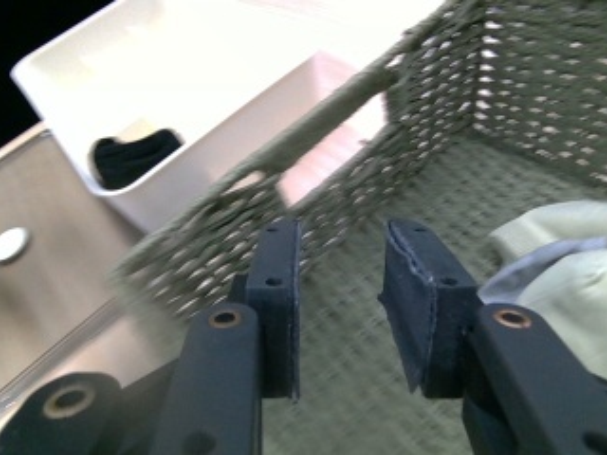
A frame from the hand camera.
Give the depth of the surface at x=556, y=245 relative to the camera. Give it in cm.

about 20.6 centimetres

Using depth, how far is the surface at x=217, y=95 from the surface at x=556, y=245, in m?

about 0.340 metres

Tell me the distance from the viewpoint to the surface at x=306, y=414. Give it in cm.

about 22.7 centimetres

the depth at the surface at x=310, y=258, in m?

about 0.266 metres

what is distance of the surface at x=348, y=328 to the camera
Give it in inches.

about 9.8 inches

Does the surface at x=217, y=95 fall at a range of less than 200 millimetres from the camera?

nope

